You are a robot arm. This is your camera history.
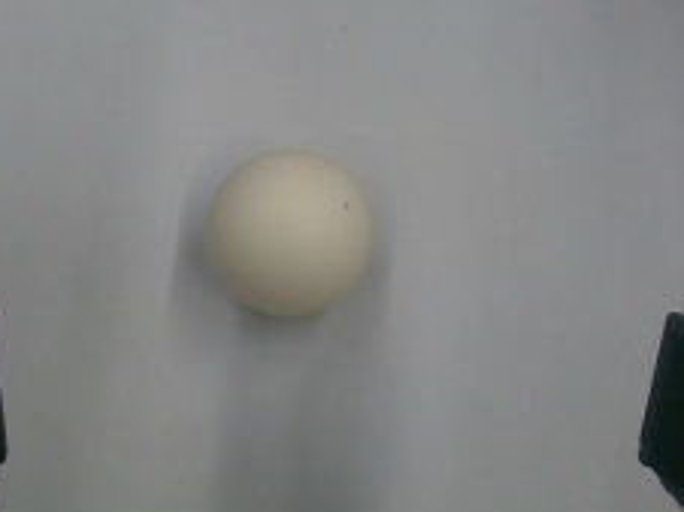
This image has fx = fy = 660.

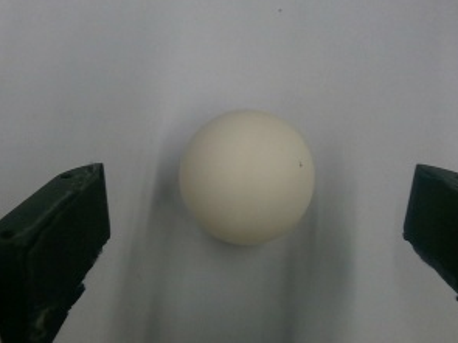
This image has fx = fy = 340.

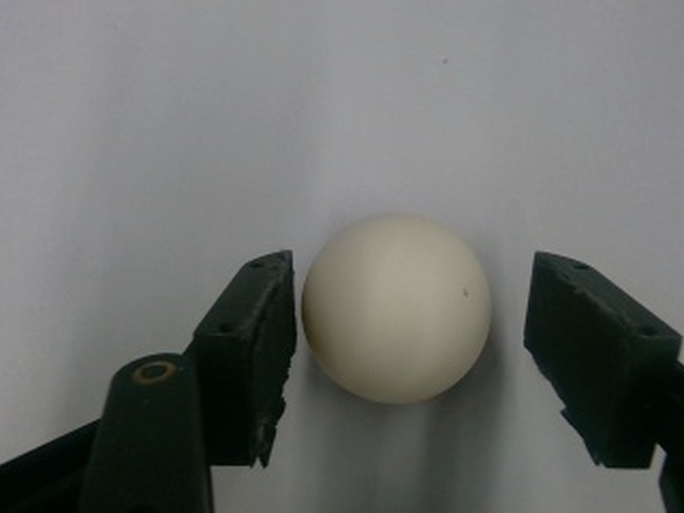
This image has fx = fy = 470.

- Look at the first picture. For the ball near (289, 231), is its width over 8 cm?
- No
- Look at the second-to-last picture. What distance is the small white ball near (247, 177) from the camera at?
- The depth is 8.7 cm.
